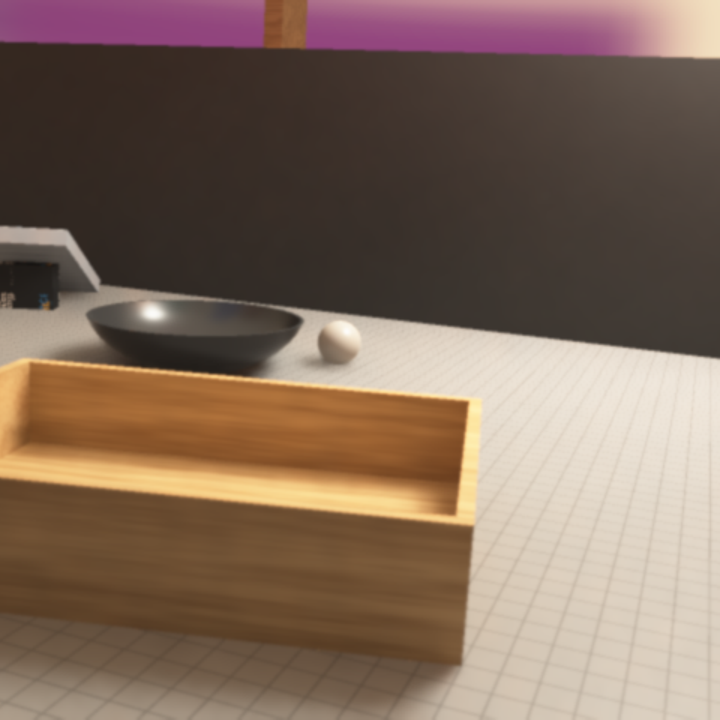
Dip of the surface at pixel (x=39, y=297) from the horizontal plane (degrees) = 90
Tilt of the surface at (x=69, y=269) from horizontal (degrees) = 23
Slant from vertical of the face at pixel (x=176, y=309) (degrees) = 31
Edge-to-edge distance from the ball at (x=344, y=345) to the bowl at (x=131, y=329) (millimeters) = 21
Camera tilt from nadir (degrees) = 78
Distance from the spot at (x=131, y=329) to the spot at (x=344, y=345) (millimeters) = 195
